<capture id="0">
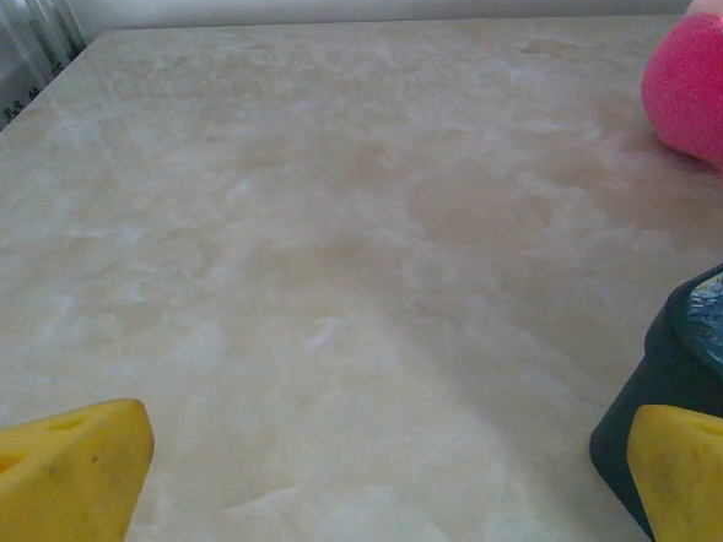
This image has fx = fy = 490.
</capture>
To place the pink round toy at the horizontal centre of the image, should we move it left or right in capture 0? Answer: left
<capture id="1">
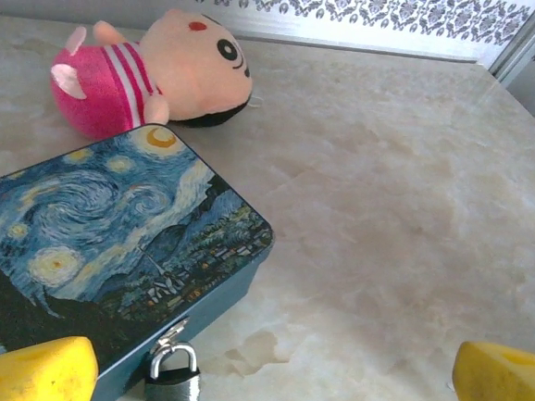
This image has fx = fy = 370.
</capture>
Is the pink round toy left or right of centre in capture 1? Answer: left
